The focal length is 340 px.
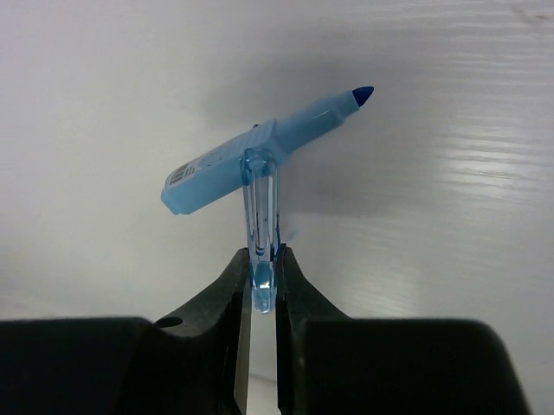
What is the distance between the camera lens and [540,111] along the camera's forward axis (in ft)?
0.362

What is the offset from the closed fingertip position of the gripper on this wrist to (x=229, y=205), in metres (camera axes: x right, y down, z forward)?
(-0.020, -0.022, 0.026)

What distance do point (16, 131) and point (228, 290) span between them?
0.183m

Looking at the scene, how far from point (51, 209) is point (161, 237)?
0.086 meters

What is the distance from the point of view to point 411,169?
135 mm

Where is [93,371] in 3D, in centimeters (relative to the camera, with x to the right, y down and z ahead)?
(-1.7, 1.5, 3.1)

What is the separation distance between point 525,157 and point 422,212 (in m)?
0.041

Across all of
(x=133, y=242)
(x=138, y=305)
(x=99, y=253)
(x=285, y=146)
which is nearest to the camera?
(x=285, y=146)

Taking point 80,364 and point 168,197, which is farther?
point 168,197

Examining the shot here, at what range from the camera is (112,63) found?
150 mm

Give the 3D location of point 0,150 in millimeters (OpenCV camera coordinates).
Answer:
(-172, -37, 209)

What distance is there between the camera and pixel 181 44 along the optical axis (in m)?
0.135

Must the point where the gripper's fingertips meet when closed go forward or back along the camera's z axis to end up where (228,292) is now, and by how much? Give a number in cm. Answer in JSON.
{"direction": "back", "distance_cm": 5.6}

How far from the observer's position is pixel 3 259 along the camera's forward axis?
293 millimetres

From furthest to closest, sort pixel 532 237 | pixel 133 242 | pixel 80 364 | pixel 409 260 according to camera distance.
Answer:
pixel 133 242 → pixel 409 260 → pixel 532 237 → pixel 80 364

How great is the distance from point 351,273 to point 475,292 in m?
0.057

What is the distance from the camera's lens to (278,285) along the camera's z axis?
100 mm

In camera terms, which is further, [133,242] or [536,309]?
[133,242]

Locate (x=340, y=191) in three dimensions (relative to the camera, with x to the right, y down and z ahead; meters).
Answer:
(0.027, -0.008, 0.151)

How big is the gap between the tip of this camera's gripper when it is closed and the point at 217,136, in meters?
0.057

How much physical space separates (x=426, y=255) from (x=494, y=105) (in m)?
0.070

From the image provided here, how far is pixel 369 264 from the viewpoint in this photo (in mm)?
169

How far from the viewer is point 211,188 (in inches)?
4.69

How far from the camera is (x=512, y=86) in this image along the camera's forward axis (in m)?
0.109

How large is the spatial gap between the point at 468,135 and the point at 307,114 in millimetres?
61

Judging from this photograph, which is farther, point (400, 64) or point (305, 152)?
point (305, 152)

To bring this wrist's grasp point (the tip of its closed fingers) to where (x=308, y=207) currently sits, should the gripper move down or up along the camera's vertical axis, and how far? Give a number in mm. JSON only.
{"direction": "up", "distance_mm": 21}
